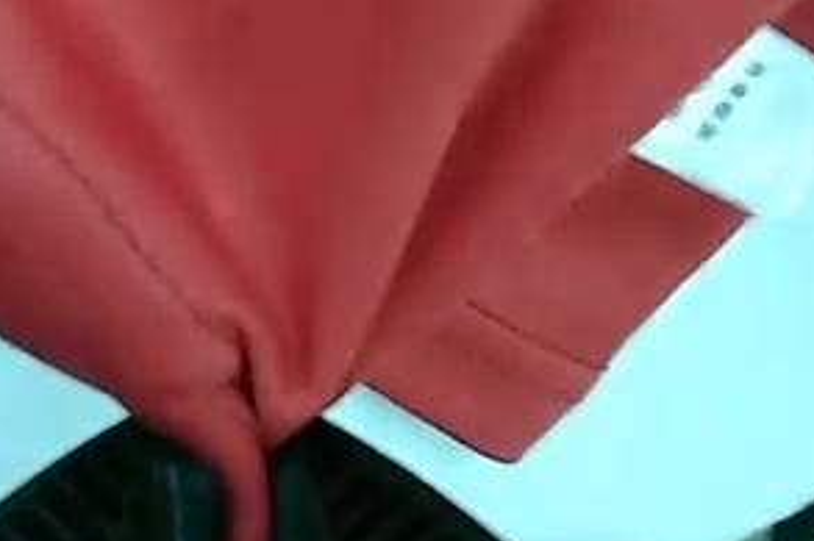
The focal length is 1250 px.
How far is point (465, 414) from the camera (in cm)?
19.0
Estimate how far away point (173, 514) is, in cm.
11.9
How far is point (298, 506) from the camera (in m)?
0.117
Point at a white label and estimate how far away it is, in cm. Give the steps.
Location: (754, 120)
Edges: (704, 190), (802, 51)
Apparent size = √((802 - 704)² + (190 - 51)²) = 170 px
Physical size ≈ 2.3 cm
Distance from the camera = focal length × physical size / apparent size = 1250 × 2.3 / 170 = 16.9 cm
